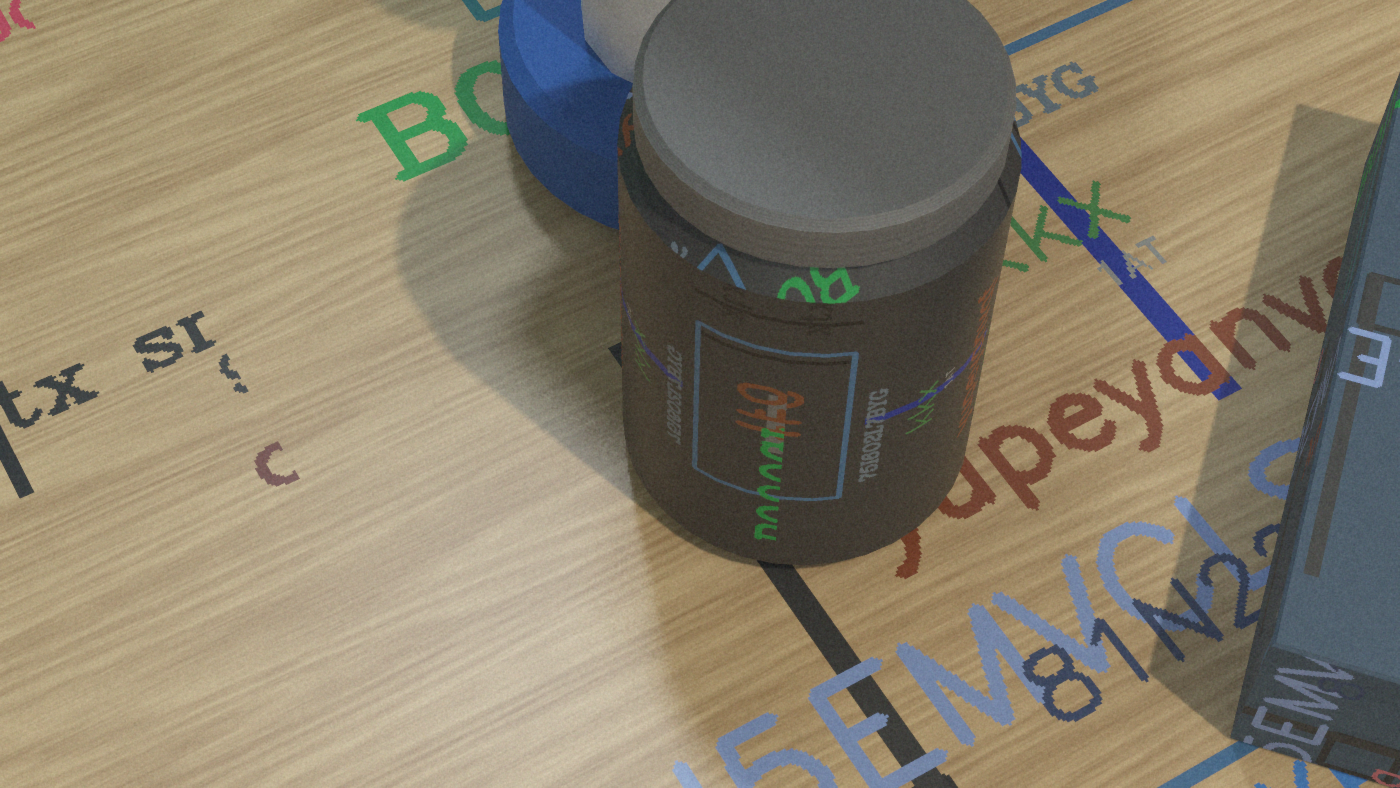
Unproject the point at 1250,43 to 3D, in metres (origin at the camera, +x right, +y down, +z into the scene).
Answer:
(0.154, -0.098, 0.652)

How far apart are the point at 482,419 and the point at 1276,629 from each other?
0.199 metres

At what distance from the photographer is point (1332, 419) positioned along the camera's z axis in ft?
1.720

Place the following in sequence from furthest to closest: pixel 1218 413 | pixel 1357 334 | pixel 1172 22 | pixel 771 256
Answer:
pixel 1172 22, pixel 1218 413, pixel 1357 334, pixel 771 256

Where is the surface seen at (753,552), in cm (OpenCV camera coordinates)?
(1.2, 3.7, 54.3)

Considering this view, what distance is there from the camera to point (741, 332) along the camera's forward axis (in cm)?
47.6

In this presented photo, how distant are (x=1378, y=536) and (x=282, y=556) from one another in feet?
0.823

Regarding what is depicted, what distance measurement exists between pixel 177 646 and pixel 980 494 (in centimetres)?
19.4

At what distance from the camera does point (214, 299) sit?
594mm

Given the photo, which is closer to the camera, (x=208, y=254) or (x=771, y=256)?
(x=771, y=256)

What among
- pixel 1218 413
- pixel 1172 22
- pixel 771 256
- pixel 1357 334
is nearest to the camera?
pixel 771 256

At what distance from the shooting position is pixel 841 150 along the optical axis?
45.9 centimetres

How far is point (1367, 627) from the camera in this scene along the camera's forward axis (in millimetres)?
493

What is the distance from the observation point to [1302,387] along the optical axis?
1.915 ft

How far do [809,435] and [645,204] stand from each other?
0.065 metres

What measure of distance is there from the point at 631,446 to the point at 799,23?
0.123m

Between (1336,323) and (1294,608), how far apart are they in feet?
0.321

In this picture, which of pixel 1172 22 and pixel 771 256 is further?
pixel 1172 22

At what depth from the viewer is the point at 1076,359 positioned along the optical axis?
58.8 cm

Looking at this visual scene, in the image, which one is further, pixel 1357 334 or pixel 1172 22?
pixel 1172 22

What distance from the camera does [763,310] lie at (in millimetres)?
467

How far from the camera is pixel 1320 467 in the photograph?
0.517m

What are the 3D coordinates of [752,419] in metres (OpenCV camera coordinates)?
(0.011, 0.005, 0.499)
